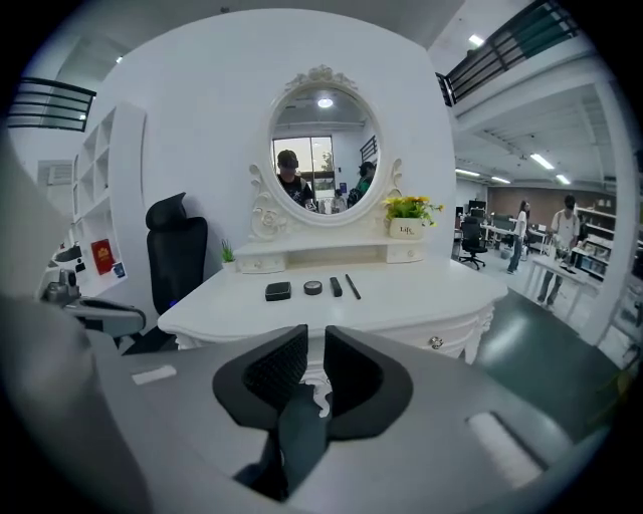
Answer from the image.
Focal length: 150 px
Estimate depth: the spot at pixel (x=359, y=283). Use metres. Approximately 0.418 m.
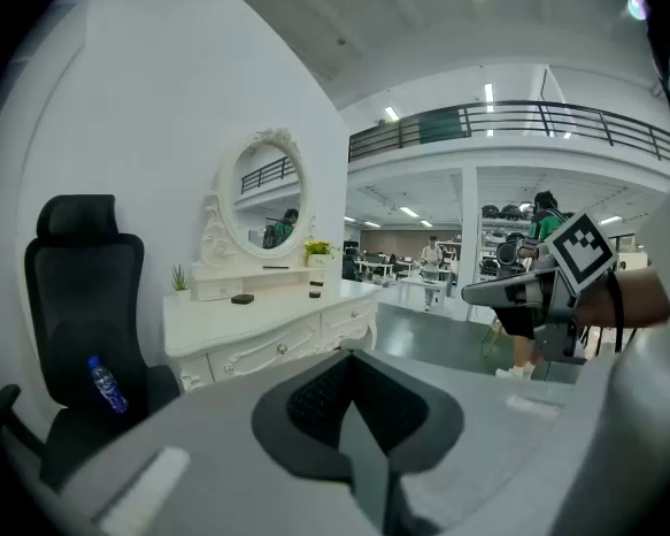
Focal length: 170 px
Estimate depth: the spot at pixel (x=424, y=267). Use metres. Approximately 3.353 m.
